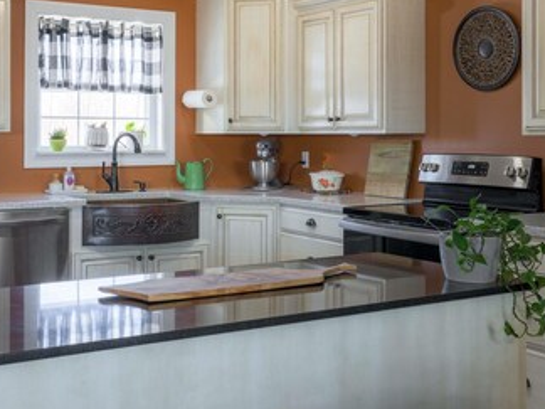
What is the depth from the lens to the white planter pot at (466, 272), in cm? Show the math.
Edge pixels: (440, 259), (500, 259)
Real span across the line of sight ≈ 16.1 cm
Apparent span = 500 - 440 = 60 px
Focal length ≈ 780 px
Distance from the camera = focal length × real span / apparent span = 780 × 16.1 / 60 = 209.3 cm
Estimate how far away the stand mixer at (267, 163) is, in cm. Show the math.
Edge pixels: (263, 137), (267, 189)
Real span across the line of sight ≈ 36.9 cm
Apparent span = √((267 - 263)² + (189 - 137)²) = 52 px
Distance from the camera = focal length × real span / apparent span = 780 × 36.9 / 52 = 553.5 cm
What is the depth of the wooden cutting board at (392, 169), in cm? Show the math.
Edge pixels: (389, 139), (389, 198)
Real span across the line of sight ≈ 35.9 cm
Apparent span = 198 - 139 = 59 px
Distance from the camera = focal length × real span / apparent span = 780 × 35.9 / 59 = 474.6 cm
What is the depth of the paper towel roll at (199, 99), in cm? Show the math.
Edge pixels: (181, 99), (218, 99)
Real span across the line of sight ≈ 24.2 cm
Apparent span = 218 - 181 = 37 px
Distance from the camera = focal length × real span / apparent span = 780 × 24.2 / 37 = 510.2 cm
